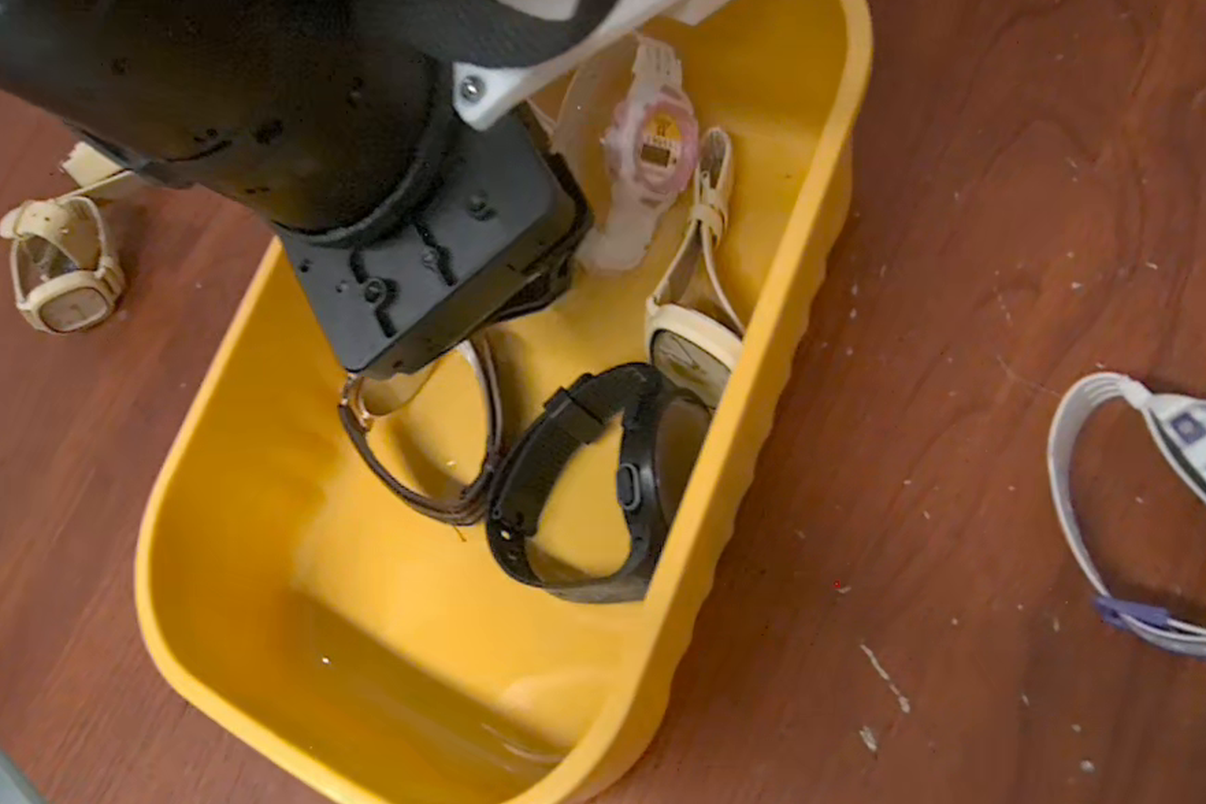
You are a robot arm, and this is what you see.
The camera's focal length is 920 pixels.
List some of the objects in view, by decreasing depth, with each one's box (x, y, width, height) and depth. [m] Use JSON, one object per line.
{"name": "black wristwatch", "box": [487, 363, 223, 240], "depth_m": 0.260}
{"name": "beige wristwatch", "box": [646, 129, 99, 281], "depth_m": 0.259}

